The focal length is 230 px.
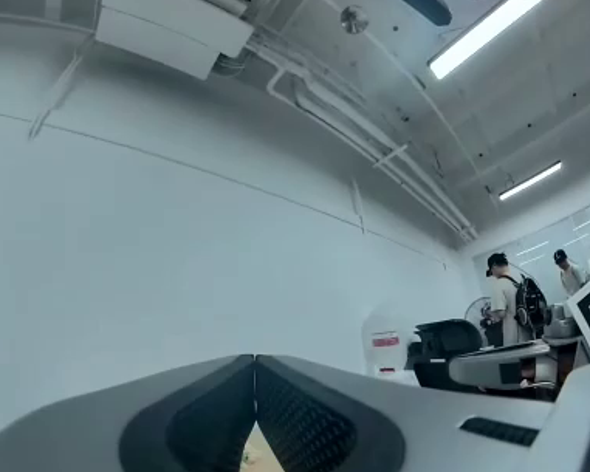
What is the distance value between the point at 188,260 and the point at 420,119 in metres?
3.680

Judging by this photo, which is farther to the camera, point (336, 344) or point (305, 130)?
point (305, 130)

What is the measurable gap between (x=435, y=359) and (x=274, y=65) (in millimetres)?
1956

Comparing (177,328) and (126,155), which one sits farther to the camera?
(126,155)

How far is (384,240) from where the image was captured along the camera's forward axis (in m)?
2.531

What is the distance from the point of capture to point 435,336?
943mm

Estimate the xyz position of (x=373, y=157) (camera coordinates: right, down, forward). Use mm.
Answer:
(804, -790, 2275)

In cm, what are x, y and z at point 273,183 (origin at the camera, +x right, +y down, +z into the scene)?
(-15.7, -39.4, 171.2)

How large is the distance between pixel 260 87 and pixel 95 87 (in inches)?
56.87

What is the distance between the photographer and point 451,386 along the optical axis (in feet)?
2.780

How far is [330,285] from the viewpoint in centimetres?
167.3

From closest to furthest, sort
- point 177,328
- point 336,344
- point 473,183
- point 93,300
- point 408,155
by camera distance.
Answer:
point 93,300 < point 177,328 < point 336,344 < point 408,155 < point 473,183

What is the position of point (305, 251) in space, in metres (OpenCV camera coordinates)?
(0.077, 0.109, 1.642)

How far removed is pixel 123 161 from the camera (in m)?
1.015

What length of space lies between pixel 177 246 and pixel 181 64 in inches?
51.17

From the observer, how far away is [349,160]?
2.795m

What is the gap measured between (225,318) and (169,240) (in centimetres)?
47.6

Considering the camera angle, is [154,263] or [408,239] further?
[408,239]

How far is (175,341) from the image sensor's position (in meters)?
0.878

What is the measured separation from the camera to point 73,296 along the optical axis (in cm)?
66.5

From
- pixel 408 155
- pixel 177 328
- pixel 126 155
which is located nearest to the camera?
pixel 177 328

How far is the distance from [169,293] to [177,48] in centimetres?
155.6

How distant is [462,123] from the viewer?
3.100 m
